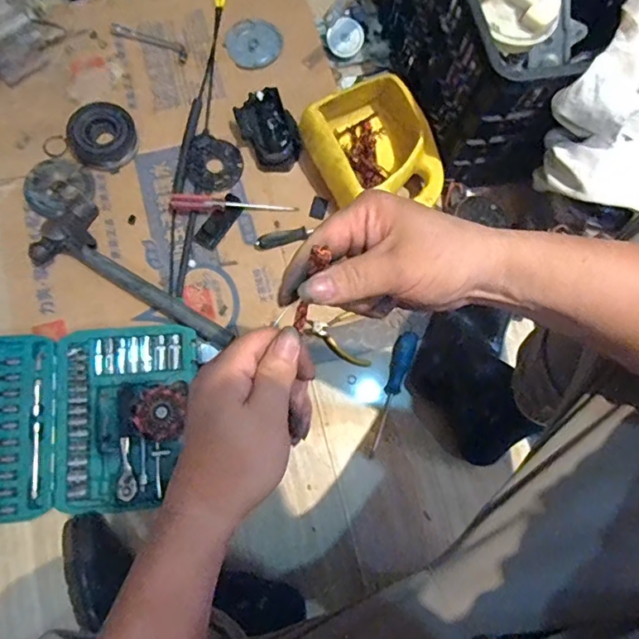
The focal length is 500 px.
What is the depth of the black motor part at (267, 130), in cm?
80.5
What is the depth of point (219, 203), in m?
0.78
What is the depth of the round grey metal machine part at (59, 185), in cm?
79.9
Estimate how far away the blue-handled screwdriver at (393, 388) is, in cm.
75.0
